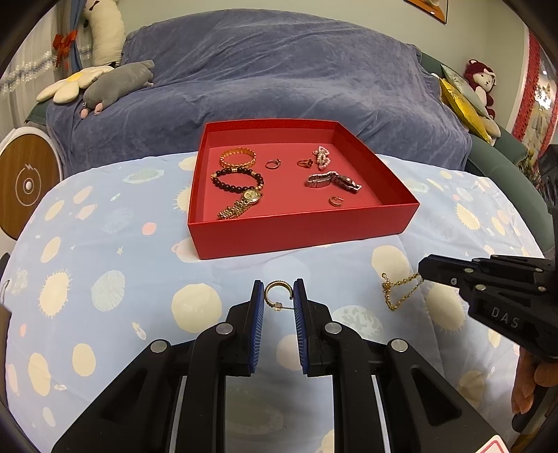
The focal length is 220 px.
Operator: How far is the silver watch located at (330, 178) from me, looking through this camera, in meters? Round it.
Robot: I'd say 0.29 meters.
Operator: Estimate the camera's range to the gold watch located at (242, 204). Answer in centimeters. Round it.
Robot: It's about 25 centimeters away.
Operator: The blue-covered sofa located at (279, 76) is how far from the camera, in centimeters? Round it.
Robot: Maybe 85 centimeters.
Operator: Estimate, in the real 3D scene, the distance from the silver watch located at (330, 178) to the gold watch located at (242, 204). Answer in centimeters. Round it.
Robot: Approximately 13 centimeters.
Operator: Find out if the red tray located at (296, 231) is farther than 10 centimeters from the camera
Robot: Yes.
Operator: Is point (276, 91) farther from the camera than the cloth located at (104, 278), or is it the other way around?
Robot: Point (276, 91) is the more distant one.
